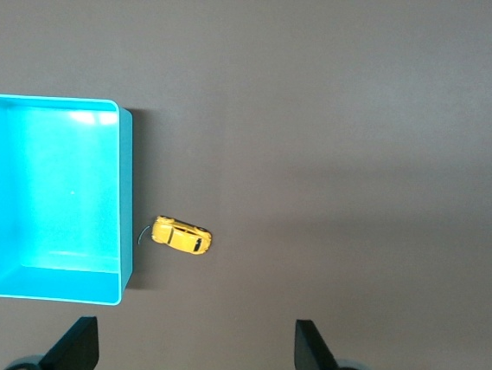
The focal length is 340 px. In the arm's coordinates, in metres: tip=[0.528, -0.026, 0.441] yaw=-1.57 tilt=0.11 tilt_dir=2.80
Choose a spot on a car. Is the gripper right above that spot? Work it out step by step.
Car: at (182, 235)
Spot straight below the gripper: (221, 198)
Error right in the image ≈ -0.068 m
Error up in the image ≈ -0.058 m
Image right, in the arm's axes = (cos(yaw), sin(yaw)) = (cos(-1.57), sin(-1.57)) = (0.001, -1.000)
Image up, in the arm's axes = (-sin(yaw), cos(yaw)) = (1.000, 0.001)
Move = error right × image right + error up × image up = -0.068 × (0.001, -1.000) + (-0.058) × (1.000, 0.001) = (-0.058, 0.068) m
New position = tip + move = (0.528, -0.026) + (-0.058, 0.068) = (0.470, 0.042) m
Distance to move = √((-0.058)² + 0.068²) = 0.089 m
Lined up (within 0.02 m)? 0.089 ≥ 0.02, so no
